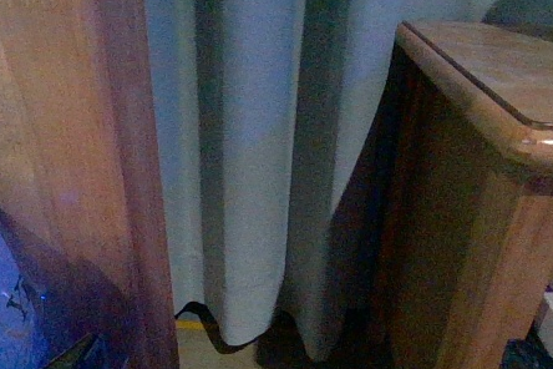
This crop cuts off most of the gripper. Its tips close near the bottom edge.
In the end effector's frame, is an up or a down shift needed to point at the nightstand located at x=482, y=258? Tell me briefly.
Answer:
You'd move down.
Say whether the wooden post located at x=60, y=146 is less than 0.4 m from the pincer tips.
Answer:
Yes.
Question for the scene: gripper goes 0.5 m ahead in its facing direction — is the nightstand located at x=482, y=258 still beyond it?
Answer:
No.
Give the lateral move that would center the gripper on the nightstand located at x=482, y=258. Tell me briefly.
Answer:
0.158 m to the right, approximately.
